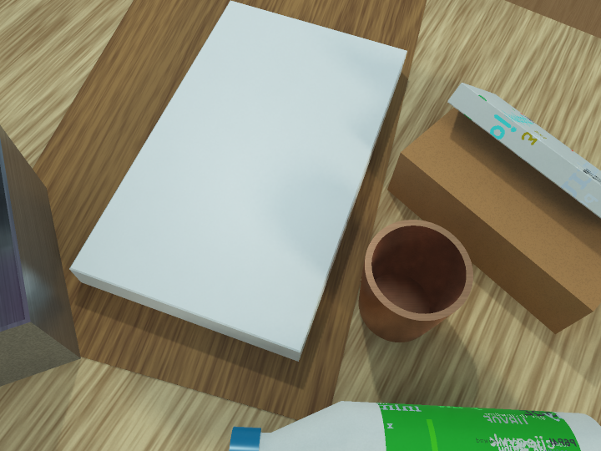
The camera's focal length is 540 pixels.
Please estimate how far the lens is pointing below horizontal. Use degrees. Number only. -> 63
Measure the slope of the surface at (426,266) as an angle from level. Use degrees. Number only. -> 85
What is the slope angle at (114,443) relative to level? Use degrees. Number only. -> 0
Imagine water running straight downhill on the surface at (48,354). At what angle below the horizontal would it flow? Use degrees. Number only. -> 90
